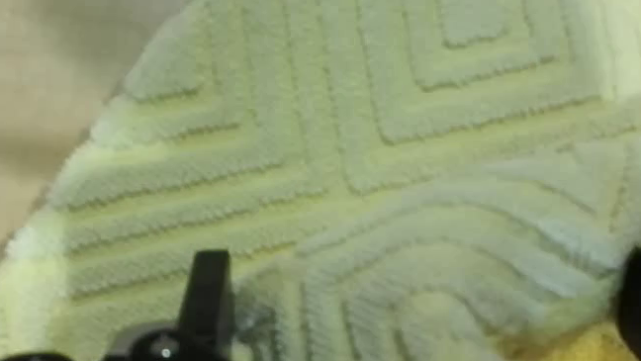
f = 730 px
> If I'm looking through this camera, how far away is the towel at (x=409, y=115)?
I'd estimate 17.0 centimeters.
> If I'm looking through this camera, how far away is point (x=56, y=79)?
I'd estimate 17.5 centimeters.
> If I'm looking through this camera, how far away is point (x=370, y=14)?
I'd estimate 17.6 centimeters.
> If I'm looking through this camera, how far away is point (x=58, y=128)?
I'd estimate 17.3 centimeters.
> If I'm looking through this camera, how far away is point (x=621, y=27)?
I'd estimate 17.5 centimeters.
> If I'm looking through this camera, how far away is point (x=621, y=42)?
I'd estimate 17.4 centimeters.
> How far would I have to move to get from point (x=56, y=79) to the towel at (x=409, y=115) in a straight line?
Around 8.5 centimeters.
